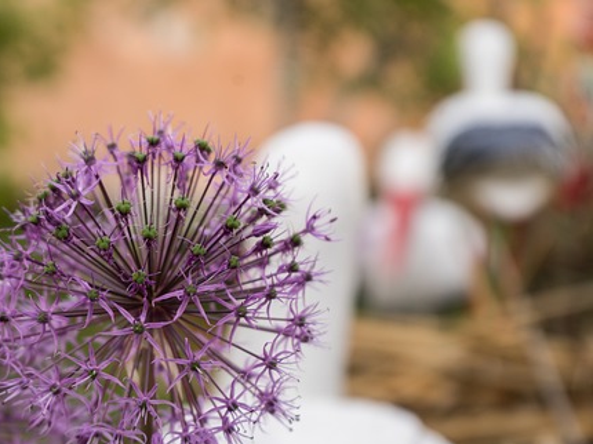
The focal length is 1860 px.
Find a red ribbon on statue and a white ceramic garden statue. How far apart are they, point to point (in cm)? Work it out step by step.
Red ribbon on statue: at (400, 226), depth ~ 296.6 cm
White ceramic garden statue: at (498, 131), depth ~ 253.3 cm
Gap in the image plane ~ 13.7 cm
Depth gap = 296.6 - 253.3 = 43.3 cm
Distance = sqrt(gap in the image plane**2 + depth gap**2) = sqrt(13.7**2 + 43.3**2) = 45.4 cm
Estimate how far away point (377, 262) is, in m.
2.969
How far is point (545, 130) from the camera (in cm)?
254.0
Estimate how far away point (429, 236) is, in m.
3.000
